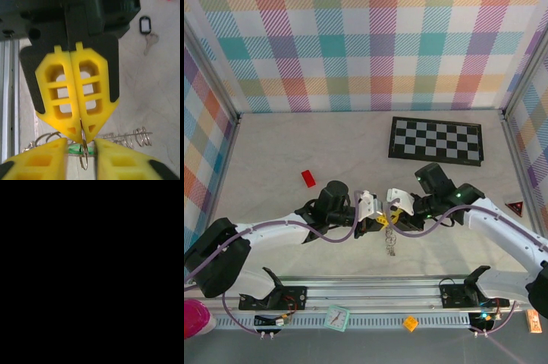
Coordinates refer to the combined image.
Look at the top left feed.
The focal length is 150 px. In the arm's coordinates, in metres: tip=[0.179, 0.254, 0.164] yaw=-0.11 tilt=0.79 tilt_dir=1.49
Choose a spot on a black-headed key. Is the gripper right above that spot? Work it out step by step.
Black-headed key: at (147, 35)
Where the gripper would land: (80, 146)
Error right in the image ≈ 0.133 m
Error up in the image ≈ 0.201 m
Image right, in the arm's axes = (cos(yaw), sin(yaw)) = (cos(-0.11), sin(-0.11)) = (0.994, -0.110)
Image up, in the arm's axes = (-sin(yaw), cos(yaw)) = (0.110, 0.994)
Move = error right · image right + error up · image up = 0.133 · (0.994, -0.110) + 0.201 · (0.110, 0.994) = (0.154, 0.185) m
Target = tip + move = (0.179, 0.254) + (0.154, 0.185) = (0.333, 0.439) m
Length of the move = √(0.154² + 0.185²) = 0.241 m
Lined up (within 0.02 m)? 0.241 ≥ 0.02, so no
